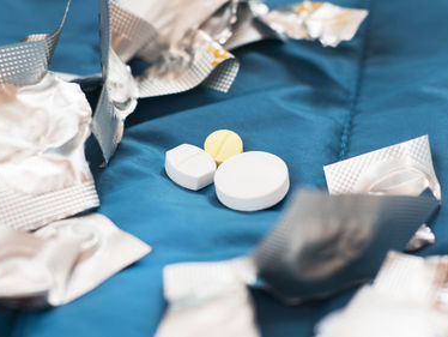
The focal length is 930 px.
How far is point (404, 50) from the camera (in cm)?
21.1
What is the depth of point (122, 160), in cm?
17.6
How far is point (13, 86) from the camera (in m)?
0.168
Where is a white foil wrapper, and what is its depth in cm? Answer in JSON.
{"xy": [389, 176], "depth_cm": 16.7}
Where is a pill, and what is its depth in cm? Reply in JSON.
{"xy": [252, 181], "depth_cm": 16.8}
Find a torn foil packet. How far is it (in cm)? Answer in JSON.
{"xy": [334, 241], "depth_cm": 14.4}
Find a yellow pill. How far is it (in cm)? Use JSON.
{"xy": [223, 145], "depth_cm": 17.6}
